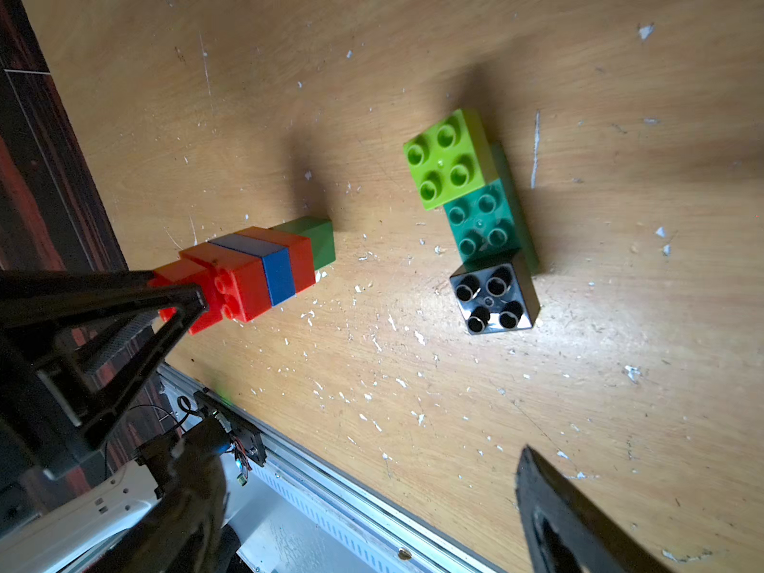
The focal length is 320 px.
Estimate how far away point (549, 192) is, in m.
0.15
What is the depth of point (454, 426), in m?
0.24
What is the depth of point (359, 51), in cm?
18.9
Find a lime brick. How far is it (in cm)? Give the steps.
Pixel: (451, 164)
Opposite edges: (411, 171), (487, 144)
Size in the image = sqrt((487 - 411)**2 + (171 - 144)**2) = 81 px
Actual size ~ 3.4 cm
Depth = focal length * actual size / size in the image = 320 * 3.4 / 81 = 13.4 cm
